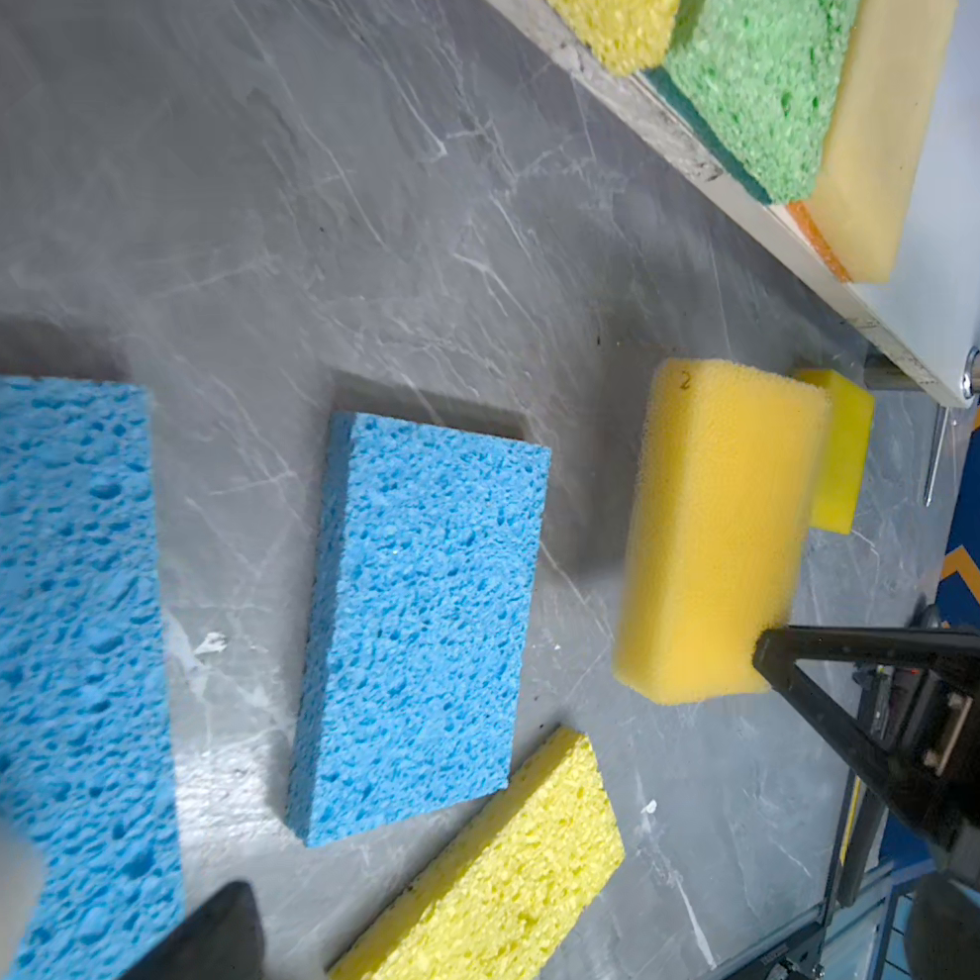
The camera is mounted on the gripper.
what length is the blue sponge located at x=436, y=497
119 millimeters.
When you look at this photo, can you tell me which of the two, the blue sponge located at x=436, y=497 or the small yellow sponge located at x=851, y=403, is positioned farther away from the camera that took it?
The small yellow sponge.
